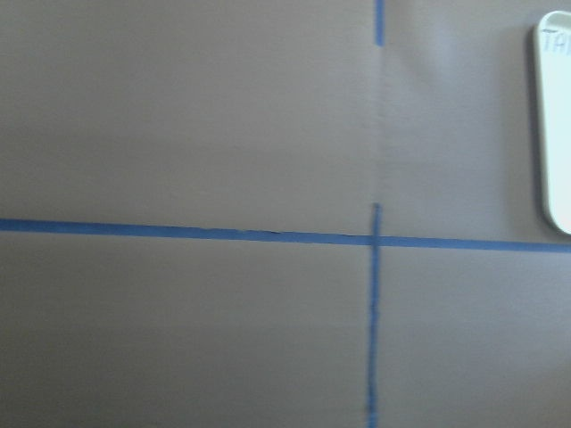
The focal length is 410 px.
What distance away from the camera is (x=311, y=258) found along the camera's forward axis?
15.56 inches

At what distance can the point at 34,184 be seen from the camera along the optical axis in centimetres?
33.9

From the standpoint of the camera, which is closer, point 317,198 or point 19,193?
point 19,193

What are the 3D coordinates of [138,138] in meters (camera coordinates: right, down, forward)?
(-0.129, -0.068, 0.365)

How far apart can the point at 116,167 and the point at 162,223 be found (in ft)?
0.204

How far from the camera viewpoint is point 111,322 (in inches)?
13.50

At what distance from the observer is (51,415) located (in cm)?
32.4

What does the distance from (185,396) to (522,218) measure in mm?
397

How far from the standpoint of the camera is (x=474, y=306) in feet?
1.431

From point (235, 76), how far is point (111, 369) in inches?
11.07

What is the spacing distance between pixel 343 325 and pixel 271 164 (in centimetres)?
16.8

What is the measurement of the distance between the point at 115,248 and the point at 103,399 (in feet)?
0.403

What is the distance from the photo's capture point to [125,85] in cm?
36.6

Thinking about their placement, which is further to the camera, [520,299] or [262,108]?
[520,299]

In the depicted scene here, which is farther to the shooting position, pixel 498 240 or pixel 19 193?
pixel 498 240

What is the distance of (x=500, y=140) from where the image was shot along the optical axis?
46.6 cm

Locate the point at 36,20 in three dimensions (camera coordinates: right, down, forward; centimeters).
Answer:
(-21.4, -16.8, 35.3)

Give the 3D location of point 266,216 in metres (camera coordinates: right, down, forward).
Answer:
(-0.018, 0.000, 0.388)

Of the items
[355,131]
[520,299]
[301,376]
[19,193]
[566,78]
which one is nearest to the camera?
[19,193]

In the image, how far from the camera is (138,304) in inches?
13.78

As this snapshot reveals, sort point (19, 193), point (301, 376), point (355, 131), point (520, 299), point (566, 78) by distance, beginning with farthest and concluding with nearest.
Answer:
point (566, 78) > point (520, 299) > point (355, 131) > point (301, 376) > point (19, 193)

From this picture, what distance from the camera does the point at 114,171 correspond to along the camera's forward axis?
356 mm

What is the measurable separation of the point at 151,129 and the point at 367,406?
0.325m
